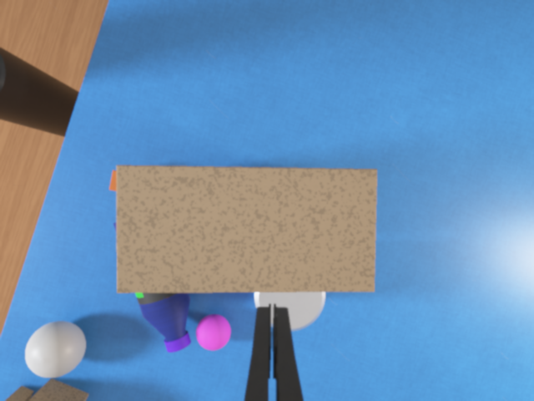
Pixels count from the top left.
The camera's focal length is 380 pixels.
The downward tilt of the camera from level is 86°.
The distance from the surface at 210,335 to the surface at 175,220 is 0.26 m.
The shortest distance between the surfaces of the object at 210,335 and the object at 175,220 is 0.09 m.
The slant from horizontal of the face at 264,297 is 0°.
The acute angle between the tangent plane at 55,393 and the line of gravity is 0°.
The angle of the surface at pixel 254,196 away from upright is 90°.
